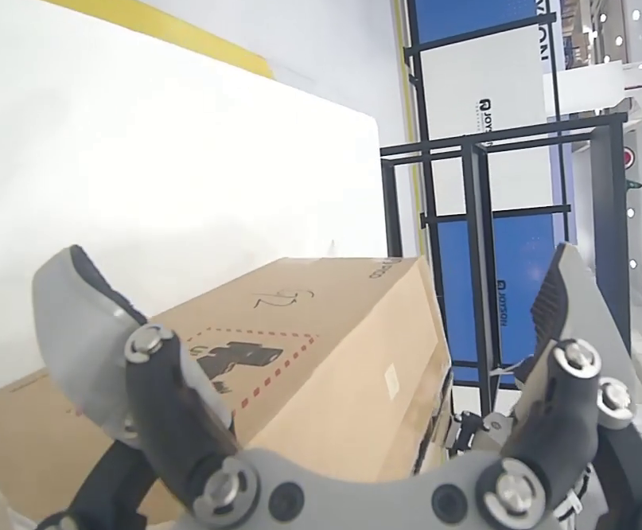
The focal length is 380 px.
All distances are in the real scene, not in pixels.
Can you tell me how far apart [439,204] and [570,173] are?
3.278ft

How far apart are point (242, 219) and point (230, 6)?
4.001 ft

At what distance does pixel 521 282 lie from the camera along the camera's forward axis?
2.846m

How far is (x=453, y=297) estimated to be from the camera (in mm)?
3076

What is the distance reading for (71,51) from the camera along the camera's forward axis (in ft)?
0.793

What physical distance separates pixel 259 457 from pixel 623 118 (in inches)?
39.02

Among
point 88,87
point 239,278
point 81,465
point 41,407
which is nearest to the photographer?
point 81,465

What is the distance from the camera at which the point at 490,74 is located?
2653mm

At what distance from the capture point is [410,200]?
2.955 metres

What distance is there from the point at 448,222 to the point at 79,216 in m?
2.945

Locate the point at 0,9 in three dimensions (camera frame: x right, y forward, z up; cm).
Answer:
(-17.8, 20.6, 14.0)

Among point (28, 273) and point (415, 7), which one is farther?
point (415, 7)

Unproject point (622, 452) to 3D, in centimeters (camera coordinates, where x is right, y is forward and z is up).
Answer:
(5.9, 6.9, -3.7)

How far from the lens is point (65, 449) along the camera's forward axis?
16.5cm

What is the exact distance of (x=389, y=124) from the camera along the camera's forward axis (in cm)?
254.0

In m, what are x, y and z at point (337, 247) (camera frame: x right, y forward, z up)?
(0.025, 0.568, 0.025)

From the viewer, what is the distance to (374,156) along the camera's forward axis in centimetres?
69.4

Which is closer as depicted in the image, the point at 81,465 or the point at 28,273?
the point at 81,465

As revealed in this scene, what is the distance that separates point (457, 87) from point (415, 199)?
93.9 cm

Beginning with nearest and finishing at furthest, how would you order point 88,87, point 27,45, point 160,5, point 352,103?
point 27,45
point 88,87
point 160,5
point 352,103

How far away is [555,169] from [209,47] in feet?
8.183

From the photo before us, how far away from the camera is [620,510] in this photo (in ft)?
0.215

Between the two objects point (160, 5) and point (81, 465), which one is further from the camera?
point (160, 5)
